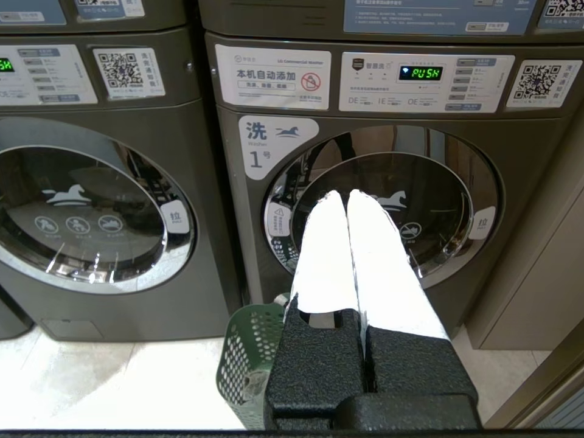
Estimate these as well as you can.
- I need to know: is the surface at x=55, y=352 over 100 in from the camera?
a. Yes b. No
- b
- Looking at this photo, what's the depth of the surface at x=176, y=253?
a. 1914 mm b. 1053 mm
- b
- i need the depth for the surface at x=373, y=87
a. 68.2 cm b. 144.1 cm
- a
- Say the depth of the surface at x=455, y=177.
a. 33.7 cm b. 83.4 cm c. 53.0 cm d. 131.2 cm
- b
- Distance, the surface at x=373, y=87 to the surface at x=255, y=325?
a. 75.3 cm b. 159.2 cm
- a
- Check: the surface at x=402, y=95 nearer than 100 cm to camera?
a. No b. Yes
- b
